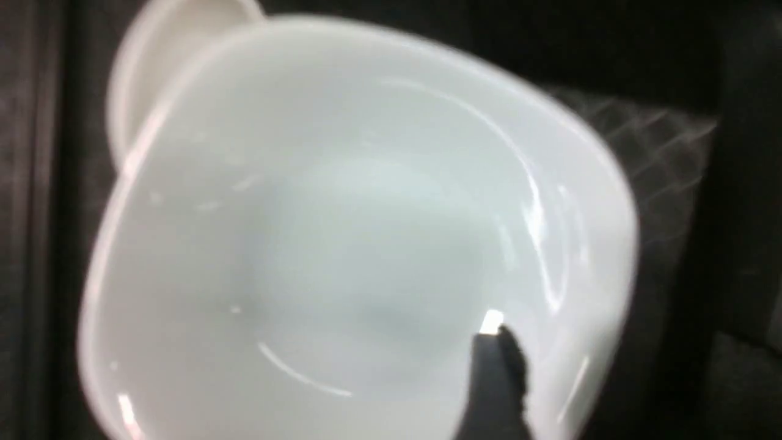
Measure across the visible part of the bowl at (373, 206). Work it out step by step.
True size: about 16.3 cm
Opposite edges: (101, 228), (636, 228)
Size in the image = 636 - 101 = 535 px
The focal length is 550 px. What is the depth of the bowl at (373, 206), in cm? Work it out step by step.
Distance from the camera = focal length * true size / size in the image = 550 * 16.3 / 535 = 16.8 cm
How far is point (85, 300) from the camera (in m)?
0.173
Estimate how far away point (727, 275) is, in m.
0.156
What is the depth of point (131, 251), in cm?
17.3
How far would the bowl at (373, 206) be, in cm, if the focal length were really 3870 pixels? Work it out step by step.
Distance from the camera = focal length * true size / size in the image = 3870 * 16.3 / 535 = 117.9 cm
